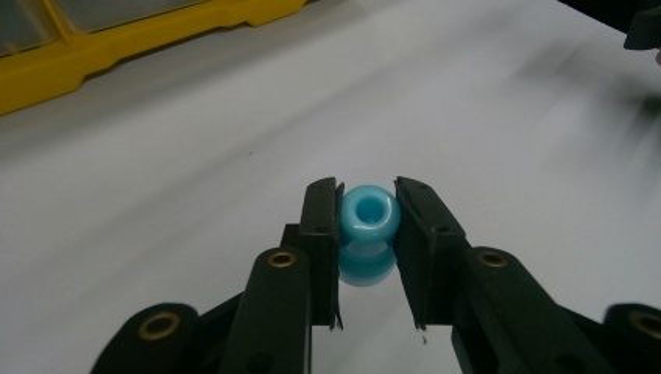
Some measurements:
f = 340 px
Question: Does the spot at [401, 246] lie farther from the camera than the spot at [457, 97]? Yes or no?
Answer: no

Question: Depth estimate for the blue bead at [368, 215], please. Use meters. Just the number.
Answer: 0.098

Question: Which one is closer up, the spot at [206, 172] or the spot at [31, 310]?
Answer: spot at [31, 310]

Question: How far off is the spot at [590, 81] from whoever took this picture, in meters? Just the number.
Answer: 0.316

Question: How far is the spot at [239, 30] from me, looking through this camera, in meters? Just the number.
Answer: 0.279

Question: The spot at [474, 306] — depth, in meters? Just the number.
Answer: 0.064

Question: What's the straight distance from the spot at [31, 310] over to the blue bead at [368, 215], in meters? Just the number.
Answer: 0.152

